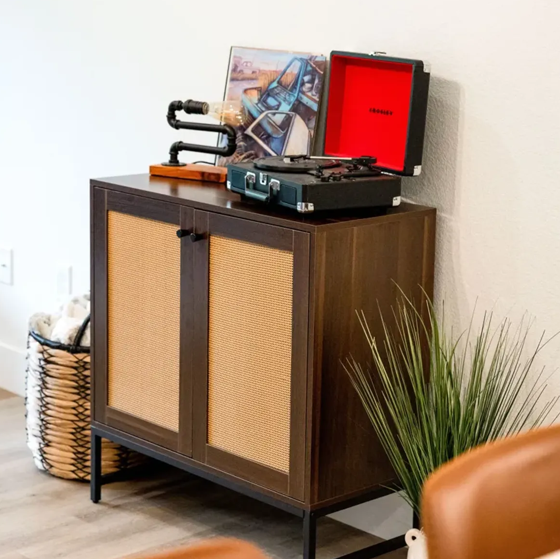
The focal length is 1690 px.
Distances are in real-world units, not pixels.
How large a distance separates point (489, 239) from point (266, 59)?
0.93 m

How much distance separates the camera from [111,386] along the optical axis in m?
4.49

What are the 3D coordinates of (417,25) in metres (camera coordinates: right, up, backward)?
(0.33, 0.60, -4.00)

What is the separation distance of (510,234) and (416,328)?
323 mm

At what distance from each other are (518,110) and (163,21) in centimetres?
160

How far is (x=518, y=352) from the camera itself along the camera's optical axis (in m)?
3.86

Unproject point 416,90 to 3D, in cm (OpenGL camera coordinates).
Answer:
(31, 43, -382)

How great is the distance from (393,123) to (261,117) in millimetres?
554

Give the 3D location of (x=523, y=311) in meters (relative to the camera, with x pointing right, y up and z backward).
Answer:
(0.55, -0.07, -3.83)

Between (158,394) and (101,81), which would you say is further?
(101,81)

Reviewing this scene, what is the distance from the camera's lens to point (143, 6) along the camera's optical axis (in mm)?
5092

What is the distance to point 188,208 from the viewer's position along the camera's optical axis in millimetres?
3965

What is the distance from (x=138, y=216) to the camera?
13.8 feet

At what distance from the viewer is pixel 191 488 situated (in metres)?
4.87

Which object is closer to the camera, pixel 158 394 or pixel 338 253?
pixel 338 253

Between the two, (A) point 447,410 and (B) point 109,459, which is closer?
(A) point 447,410

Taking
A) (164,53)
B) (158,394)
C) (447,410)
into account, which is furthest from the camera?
(164,53)

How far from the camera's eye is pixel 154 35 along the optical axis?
5.07m

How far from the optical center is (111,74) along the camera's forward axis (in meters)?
5.31

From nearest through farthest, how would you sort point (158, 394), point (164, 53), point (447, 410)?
point (447, 410) → point (158, 394) → point (164, 53)

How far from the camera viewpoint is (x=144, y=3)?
200 inches

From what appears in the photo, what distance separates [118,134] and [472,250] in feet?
5.68

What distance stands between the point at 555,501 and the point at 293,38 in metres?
2.68
